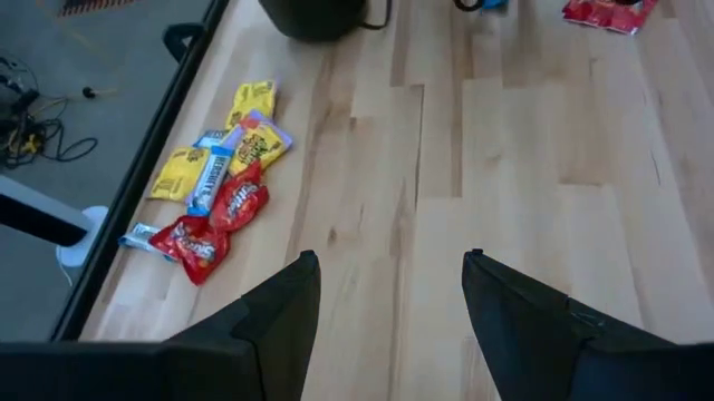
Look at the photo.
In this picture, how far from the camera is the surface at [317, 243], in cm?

Estimated at 37.0cm.

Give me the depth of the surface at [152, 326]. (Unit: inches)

I'd estimate 14.8in.

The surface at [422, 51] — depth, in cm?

45.5cm, roughly.

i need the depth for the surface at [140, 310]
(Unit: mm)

The surface at [140, 310] sits about 389mm away.

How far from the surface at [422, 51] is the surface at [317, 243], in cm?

Approximately 27.6cm.

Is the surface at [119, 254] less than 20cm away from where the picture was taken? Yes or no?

no

